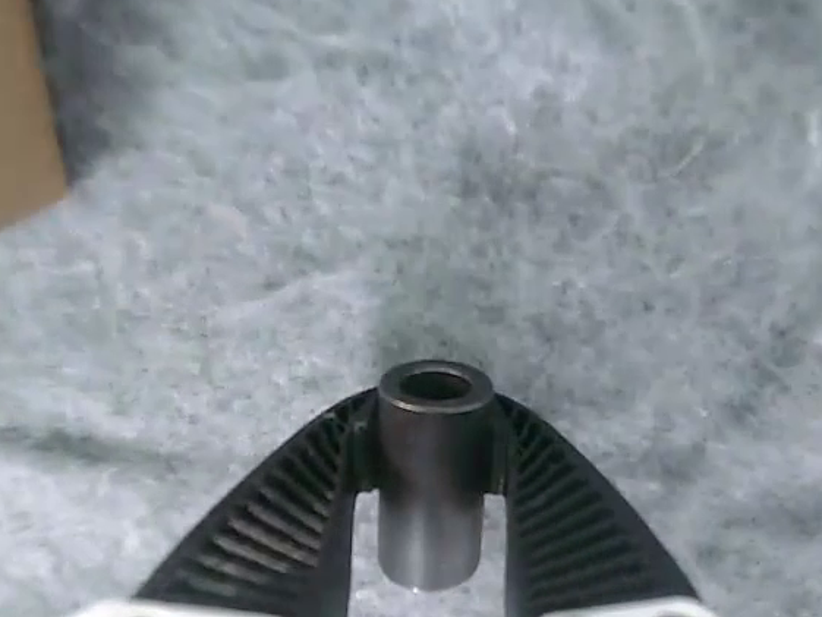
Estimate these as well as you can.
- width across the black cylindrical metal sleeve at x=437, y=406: 1.9 cm
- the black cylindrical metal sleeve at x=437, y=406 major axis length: 3.9 cm
